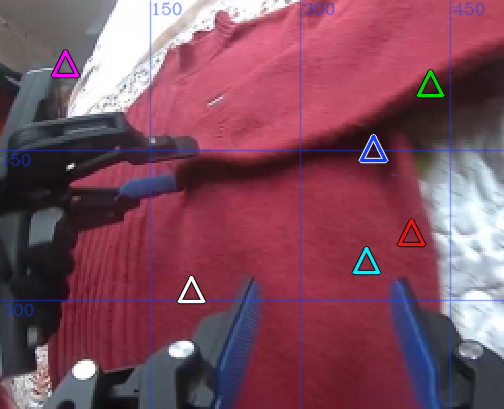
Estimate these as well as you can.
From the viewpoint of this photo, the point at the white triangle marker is 9.6 in away.
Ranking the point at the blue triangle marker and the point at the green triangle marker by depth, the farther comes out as the point at the blue triangle marker.
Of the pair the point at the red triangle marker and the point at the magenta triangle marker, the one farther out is the point at the magenta triangle marker.
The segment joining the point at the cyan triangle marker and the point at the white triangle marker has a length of 5.3 in.
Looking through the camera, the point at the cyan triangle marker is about 6.4 in away.
